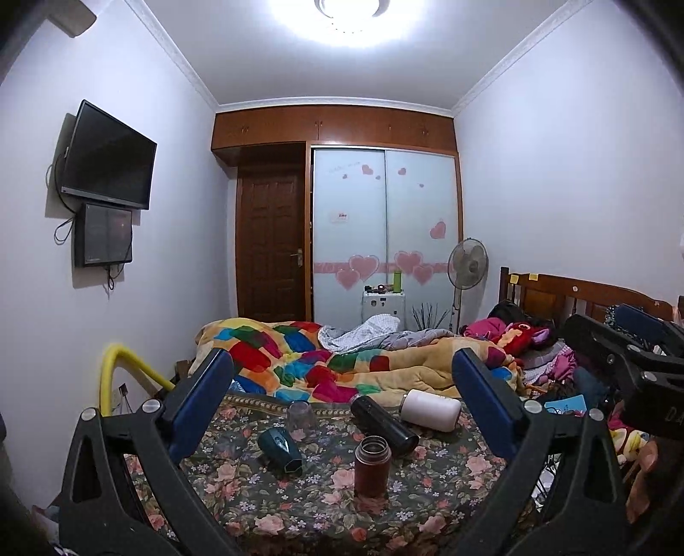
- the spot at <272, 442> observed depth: 0.42 m
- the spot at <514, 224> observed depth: 1.57 m
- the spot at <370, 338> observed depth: 1.21 m
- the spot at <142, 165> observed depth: 1.07 m
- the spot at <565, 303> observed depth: 1.04 m
